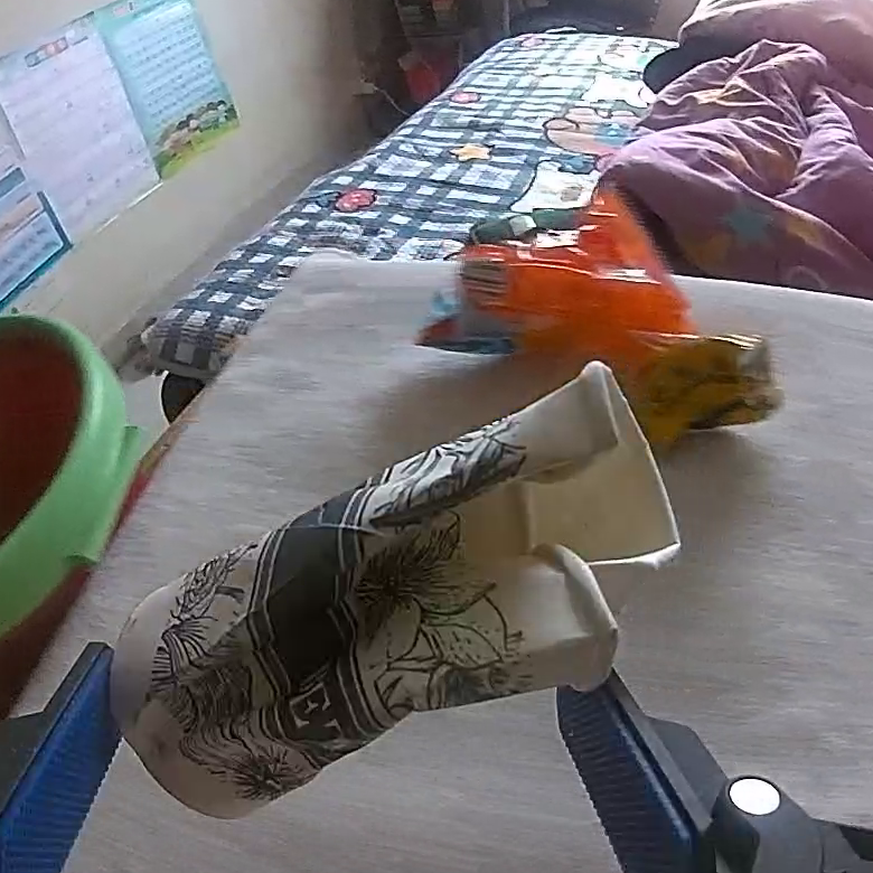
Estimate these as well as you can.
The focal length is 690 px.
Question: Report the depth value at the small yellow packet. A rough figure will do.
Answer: Roughly 238 millimetres from the viewpoint.

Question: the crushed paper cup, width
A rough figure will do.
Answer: Maybe 36 millimetres.

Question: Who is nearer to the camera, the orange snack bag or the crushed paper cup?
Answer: Should be the crushed paper cup.

